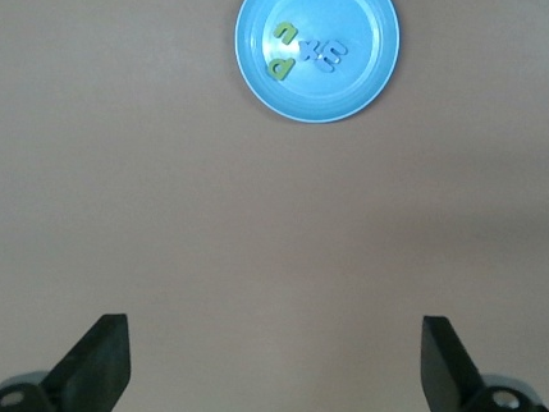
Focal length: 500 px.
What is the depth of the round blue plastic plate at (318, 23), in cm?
61.1
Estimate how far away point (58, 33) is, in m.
0.641
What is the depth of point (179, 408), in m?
0.701
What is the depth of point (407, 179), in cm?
63.9
